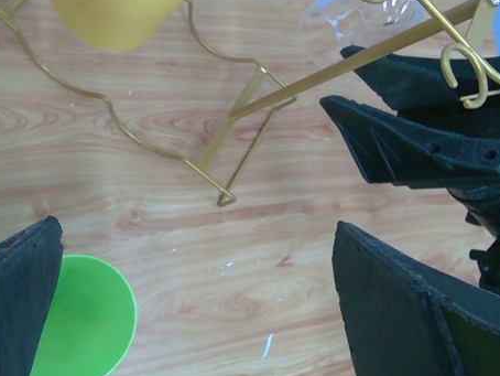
Q1. Of the left or right border of the picture, which does the green cup sit nearer to?
(1) right
(2) left
A1. 2

Q2. If you kept only the pixel columns with index above width / 2, would the green cup still be visible?
(1) yes
(2) no
A2. 2

